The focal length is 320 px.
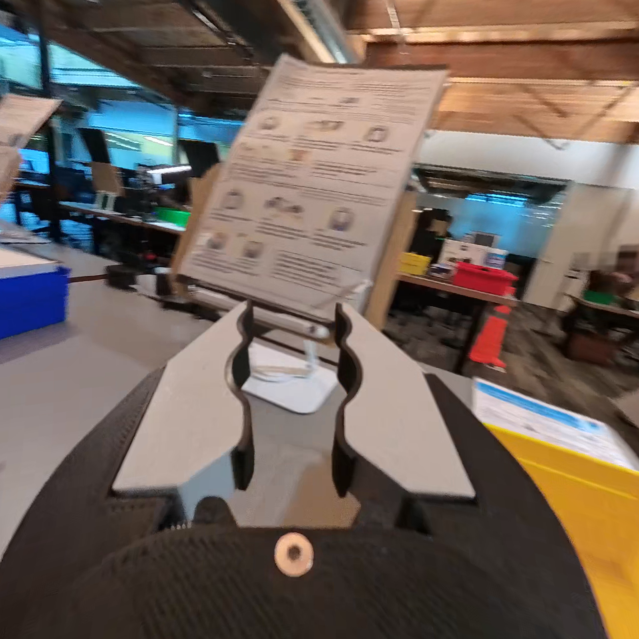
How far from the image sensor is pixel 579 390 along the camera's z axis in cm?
291.2

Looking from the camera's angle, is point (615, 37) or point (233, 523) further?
point (615, 37)

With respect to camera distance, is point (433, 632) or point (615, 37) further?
point (615, 37)

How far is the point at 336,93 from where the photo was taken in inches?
21.24

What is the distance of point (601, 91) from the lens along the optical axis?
501.6 centimetres

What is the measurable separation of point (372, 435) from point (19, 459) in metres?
0.397

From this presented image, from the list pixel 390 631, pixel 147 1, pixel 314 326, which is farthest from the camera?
pixel 147 1

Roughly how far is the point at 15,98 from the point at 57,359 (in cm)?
127.0

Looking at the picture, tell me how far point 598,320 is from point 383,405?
15.429ft

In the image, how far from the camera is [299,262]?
444 mm

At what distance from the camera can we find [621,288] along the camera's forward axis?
145.51 inches

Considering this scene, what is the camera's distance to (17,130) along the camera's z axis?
1.003m

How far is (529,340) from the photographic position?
4226mm

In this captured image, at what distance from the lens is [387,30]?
391.0 centimetres

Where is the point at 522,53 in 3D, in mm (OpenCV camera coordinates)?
(2552, -3375, 4499)

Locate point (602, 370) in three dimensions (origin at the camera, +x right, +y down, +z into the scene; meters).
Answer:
(2.966, 0.557, 3.652)

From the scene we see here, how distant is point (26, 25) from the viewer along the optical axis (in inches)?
172.79

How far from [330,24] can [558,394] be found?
3940mm

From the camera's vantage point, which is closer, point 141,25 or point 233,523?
point 233,523

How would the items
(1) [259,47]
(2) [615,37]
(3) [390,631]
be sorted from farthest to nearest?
(2) [615,37]
(1) [259,47]
(3) [390,631]

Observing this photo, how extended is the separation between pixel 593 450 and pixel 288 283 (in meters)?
0.561

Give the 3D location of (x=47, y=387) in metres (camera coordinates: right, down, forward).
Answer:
(-0.366, 0.092, 0.399)

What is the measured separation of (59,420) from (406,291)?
6.056 ft
